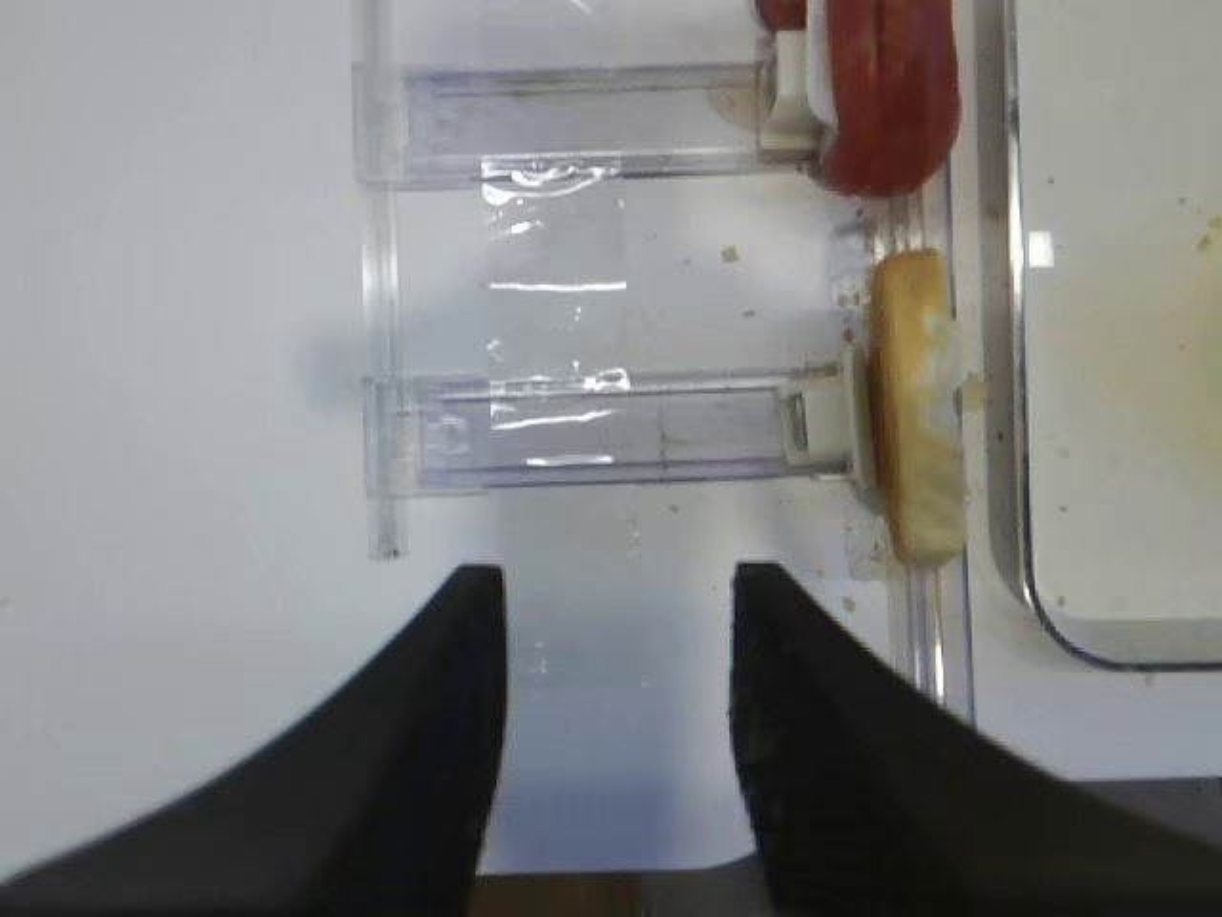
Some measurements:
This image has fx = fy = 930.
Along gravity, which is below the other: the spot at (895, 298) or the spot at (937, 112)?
The spot at (937, 112) is lower.
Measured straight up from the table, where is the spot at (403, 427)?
Its height is 0.0 inches.
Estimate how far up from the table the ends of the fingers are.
The tips are 7.1 inches up.
